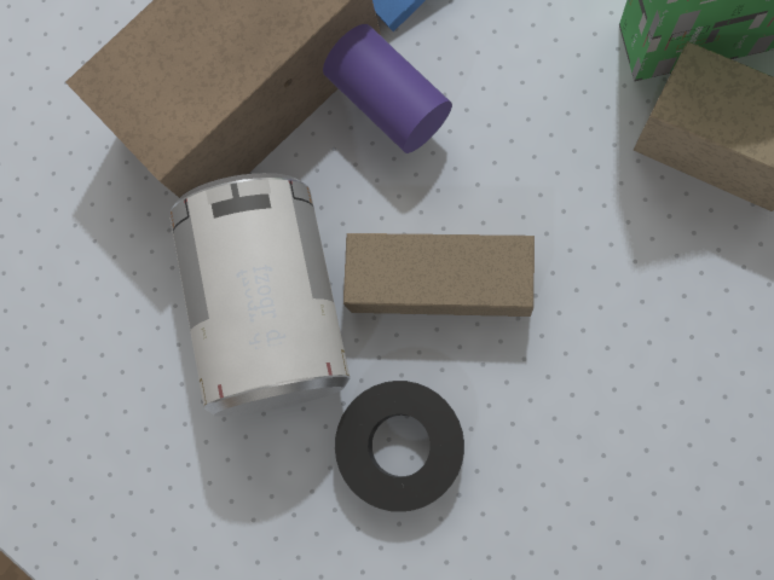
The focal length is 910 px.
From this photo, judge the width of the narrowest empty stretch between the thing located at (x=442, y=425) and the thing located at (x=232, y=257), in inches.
0.3 inches.
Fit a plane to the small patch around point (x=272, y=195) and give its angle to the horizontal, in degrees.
37 degrees.
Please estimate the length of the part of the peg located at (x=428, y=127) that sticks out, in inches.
2.5 inches.
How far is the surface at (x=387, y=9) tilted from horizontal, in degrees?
14 degrees.
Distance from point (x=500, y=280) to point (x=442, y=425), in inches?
3.1 inches.
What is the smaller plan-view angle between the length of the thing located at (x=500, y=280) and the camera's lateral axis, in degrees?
2 degrees.
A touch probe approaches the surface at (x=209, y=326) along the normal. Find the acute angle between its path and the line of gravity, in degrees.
33 degrees.
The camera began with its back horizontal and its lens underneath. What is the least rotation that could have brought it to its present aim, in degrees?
11 degrees.
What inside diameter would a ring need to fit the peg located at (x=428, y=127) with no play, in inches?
1.4 inches.
